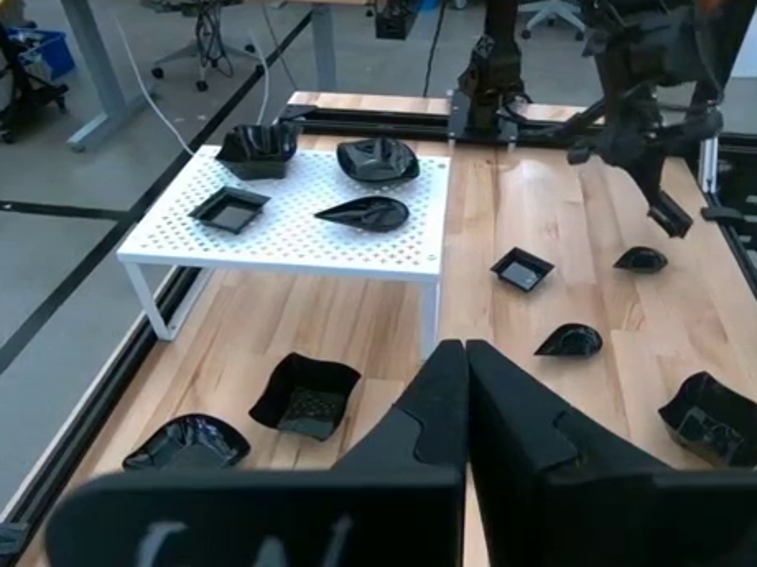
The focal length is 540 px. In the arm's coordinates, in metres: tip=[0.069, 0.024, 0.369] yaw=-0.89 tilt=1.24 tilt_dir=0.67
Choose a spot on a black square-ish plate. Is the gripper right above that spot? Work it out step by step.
Black square-ish plate: at (300, 408)
Going straight down, the gripper lands: below the picture
Gap right in the picture ≈ -0.125 m
Gap up in the picture ≈ 0.253 m
Picture right, in the arm's axes = (cos(yaw), sin(yaw)) = (cos(-0.89), sin(-0.89)) = (0.629, -0.777)
Picture up, in the arm's axes = (-sin(yaw), cos(yaw)) = (0.777, 0.629)
Move = gap right · picture right + gap up · picture up = -0.125 · (0.629, -0.777) + 0.253 · (0.777, 0.629) = (0.118, 0.256) m
Goal = tip + move = (0.069, 0.024) + (0.118, 0.256) = (0.187, 0.280) m
Length of the move = √(0.118² + 0.256²) = 0.282 m
Lined up (within 0.02 m)? 0.282 ≥ 0.02, so no
